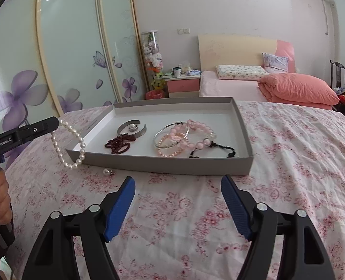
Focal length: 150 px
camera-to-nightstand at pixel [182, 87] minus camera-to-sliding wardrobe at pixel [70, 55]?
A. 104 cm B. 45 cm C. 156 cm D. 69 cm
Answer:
A
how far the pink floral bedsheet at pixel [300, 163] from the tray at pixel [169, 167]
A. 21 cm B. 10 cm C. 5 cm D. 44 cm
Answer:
A
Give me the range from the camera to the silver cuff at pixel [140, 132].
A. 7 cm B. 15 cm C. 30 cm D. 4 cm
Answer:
C
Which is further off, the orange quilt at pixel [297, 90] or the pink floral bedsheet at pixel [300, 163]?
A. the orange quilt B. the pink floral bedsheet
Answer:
A
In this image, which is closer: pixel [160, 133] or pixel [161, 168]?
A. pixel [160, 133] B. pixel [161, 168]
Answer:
B
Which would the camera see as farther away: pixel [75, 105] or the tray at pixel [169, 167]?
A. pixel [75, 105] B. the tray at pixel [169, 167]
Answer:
A
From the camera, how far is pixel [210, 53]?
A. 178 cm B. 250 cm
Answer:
A
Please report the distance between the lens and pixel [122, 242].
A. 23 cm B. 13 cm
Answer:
B
